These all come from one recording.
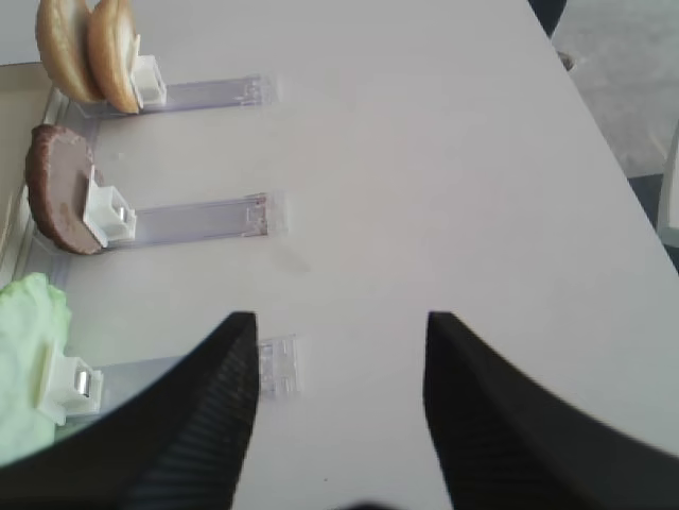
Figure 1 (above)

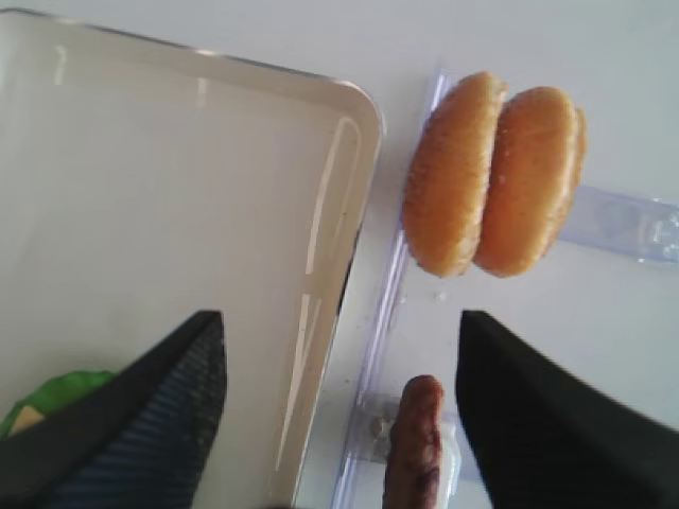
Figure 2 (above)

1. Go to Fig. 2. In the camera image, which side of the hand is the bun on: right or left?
right
